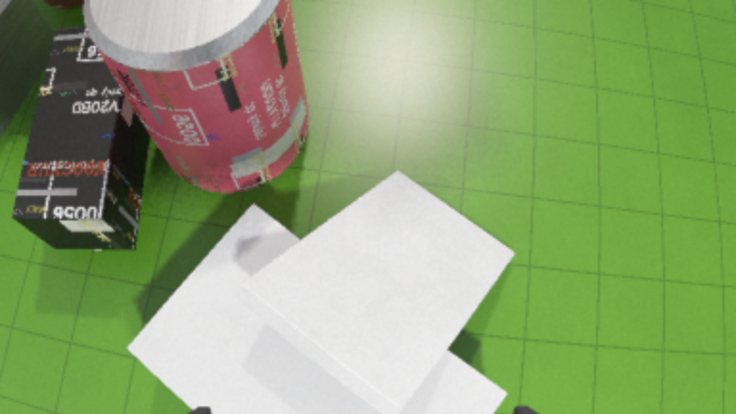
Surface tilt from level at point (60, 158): 0 degrees
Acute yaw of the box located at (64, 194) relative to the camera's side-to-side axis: 89 degrees
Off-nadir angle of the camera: 21 degrees
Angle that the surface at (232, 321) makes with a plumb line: 90 degrees
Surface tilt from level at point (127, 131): 90 degrees
